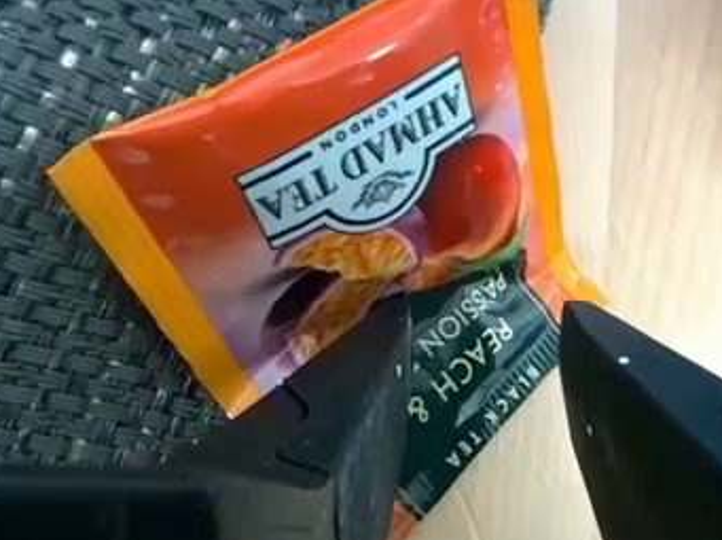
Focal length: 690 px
> Gripper needs to go left or right to reach the small orange tea sachet near (339, 185)?
Left.
> How much distance separates the camera from the small orange tea sachet near (339, 185)?
8.7 centimetres.
